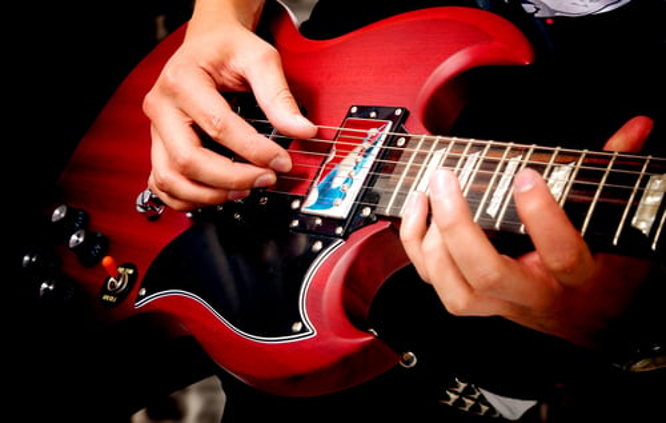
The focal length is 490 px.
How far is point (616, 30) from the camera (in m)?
0.384
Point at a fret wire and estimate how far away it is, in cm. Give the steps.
Location: (630, 202)
Opposite edges: (613, 244), (649, 156)
Apparent size = sqrt((649 - 613)**2 + (244 - 156)**2) = 95 px
Actual size ~ 5.2 cm
Distance from the camera = focal length * actual size / apparent size = 490 * 5.2 / 95 = 26.8 cm
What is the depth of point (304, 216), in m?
0.378
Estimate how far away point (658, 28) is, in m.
0.372
